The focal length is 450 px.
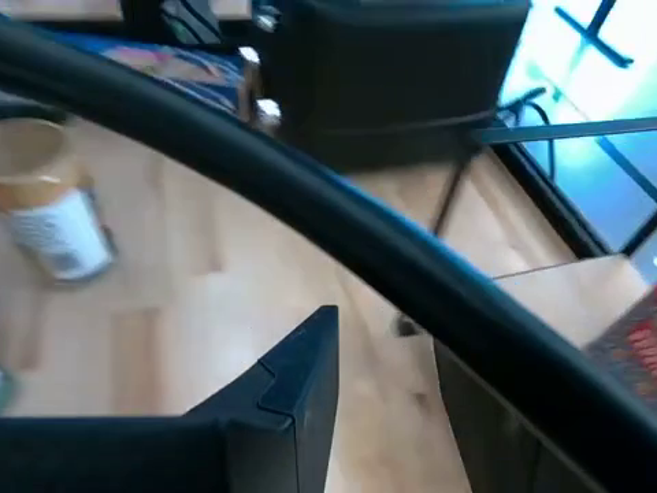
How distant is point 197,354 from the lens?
0.317 meters

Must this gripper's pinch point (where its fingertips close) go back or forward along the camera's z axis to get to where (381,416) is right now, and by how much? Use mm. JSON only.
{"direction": "forward", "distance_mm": 192}

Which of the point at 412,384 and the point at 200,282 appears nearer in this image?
the point at 412,384

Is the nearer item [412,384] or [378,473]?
[378,473]

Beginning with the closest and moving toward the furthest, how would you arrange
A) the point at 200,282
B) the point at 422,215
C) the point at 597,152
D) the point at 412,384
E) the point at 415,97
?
the point at 412,384 → the point at 200,282 → the point at 415,97 → the point at 422,215 → the point at 597,152

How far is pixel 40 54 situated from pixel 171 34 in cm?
57.0

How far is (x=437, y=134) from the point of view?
430 millimetres

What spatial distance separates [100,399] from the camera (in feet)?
0.953

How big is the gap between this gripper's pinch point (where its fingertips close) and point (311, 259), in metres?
0.274

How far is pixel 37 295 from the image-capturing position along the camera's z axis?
33.5cm

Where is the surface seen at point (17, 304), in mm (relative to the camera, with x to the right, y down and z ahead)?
(-225, 42, 328)

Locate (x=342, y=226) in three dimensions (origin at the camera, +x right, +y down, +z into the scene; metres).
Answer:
(0.001, -0.002, 0.041)

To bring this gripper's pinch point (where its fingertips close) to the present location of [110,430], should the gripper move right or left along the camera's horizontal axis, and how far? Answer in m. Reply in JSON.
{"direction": "left", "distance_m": 0.033}

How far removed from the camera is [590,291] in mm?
330

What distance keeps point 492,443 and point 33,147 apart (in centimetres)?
30.4

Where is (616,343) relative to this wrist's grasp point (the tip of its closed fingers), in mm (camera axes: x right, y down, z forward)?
(165, 41, 160)

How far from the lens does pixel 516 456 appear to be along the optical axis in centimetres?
6.4

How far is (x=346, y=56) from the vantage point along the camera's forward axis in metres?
0.346

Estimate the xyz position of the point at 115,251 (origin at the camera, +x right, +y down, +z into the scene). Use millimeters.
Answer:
(-172, 4, 367)

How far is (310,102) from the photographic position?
375 millimetres

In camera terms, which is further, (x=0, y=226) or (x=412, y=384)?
(x=0, y=226)

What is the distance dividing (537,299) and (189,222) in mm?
291

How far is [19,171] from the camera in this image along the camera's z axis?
26.1 centimetres

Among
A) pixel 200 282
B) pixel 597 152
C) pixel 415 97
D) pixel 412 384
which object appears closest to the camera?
pixel 412 384

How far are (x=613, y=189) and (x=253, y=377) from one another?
225.8cm

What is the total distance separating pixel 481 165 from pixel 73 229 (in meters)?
0.395

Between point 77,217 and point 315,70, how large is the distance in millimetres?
204
